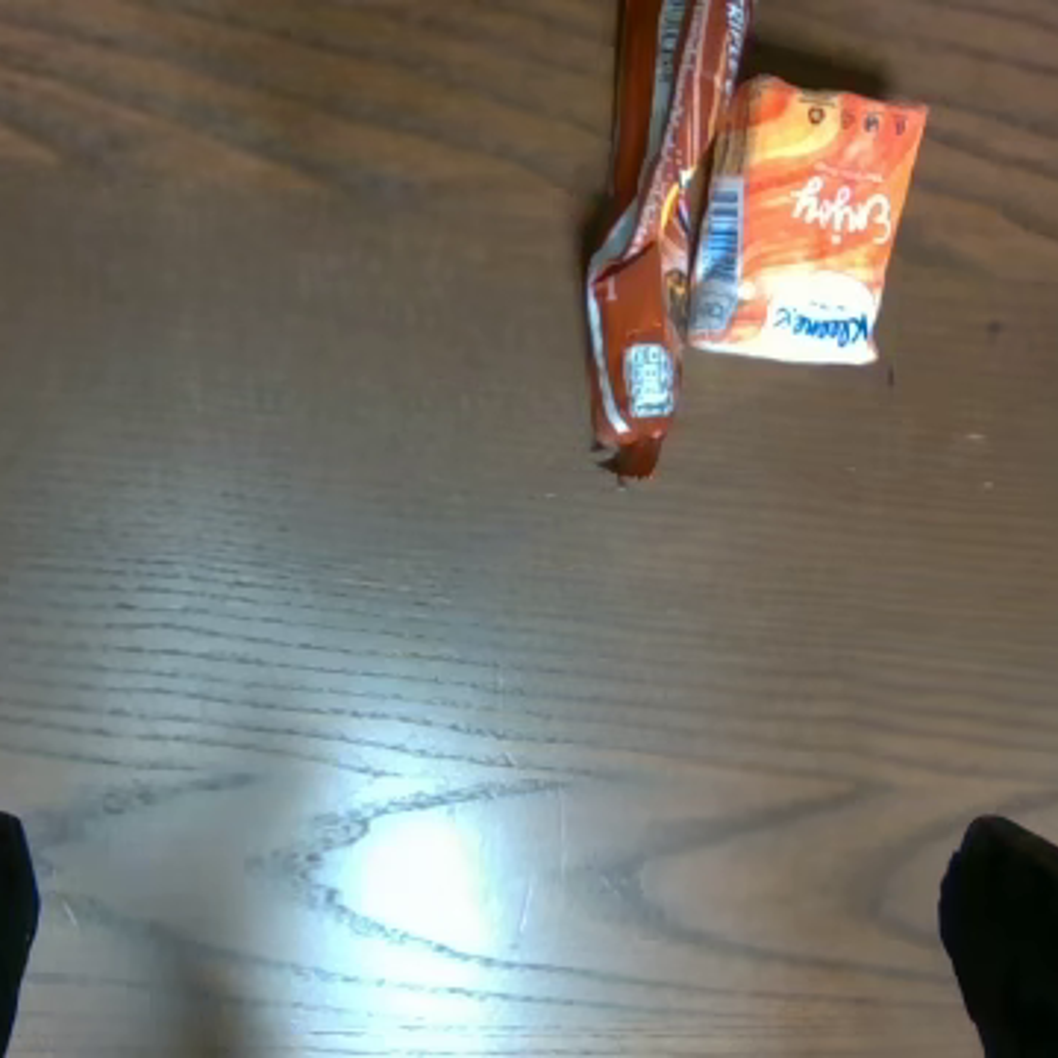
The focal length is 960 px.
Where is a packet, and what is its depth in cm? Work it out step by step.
Location: (815, 157)
Endpoints: (777, 361), (828, 92)
Span in the image = √((828 - 777)² + (361 - 92)²) = 274 px
Real span ≈ 7.2 cm
Distance = focal length × real span / span in the image = 960 × 7.2 / 274 = 25.2 cm
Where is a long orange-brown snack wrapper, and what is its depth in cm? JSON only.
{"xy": [677, 86], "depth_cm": 24.6}
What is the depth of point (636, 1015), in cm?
35.1
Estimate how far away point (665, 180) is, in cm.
25.0
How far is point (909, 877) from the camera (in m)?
0.353
